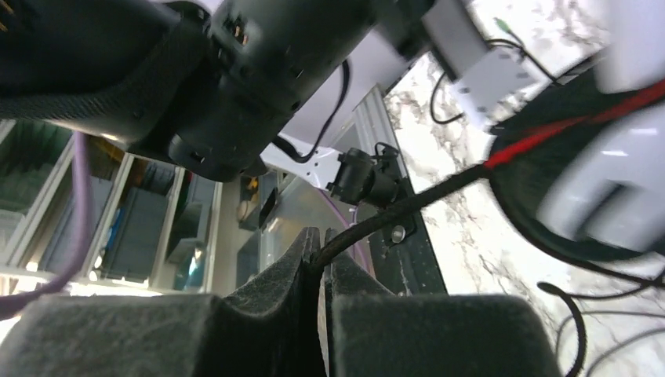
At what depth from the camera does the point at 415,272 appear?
0.530 meters

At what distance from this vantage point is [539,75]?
456mm

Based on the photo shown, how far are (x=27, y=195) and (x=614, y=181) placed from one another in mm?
2638

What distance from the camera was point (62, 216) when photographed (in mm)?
1944

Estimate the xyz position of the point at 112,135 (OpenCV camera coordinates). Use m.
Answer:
(-0.086, -0.021, 0.131)

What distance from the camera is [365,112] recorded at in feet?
2.609

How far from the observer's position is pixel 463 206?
1.633ft

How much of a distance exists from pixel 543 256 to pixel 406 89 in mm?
428

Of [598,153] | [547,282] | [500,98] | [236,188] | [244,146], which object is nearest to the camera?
[598,153]

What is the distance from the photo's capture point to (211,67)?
0.459 ft

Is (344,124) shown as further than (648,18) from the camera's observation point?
Yes

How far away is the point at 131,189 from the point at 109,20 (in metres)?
2.379

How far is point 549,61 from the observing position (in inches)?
17.75

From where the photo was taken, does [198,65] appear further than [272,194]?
No

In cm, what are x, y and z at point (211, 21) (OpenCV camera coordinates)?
(-5.2, -7.1, 14.2)

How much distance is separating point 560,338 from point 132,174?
98.42 inches

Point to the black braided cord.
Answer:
(408,206)

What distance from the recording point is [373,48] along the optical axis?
2.364ft
